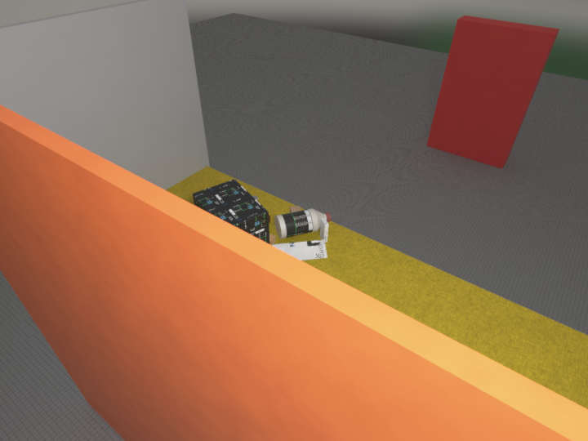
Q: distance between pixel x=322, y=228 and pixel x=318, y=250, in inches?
2.6 in
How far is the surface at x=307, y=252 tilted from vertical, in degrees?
62°
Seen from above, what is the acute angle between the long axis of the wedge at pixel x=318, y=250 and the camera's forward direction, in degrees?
81°
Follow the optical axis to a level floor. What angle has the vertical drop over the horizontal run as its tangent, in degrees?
39°
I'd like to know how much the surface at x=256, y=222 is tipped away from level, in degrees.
90°
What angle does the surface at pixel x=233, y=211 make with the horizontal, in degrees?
0°
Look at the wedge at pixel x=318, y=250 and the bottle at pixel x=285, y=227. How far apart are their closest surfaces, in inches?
1.1 in
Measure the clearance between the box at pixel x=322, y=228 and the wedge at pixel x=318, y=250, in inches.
0.6 in
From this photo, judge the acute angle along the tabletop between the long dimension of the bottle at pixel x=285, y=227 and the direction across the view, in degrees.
18°
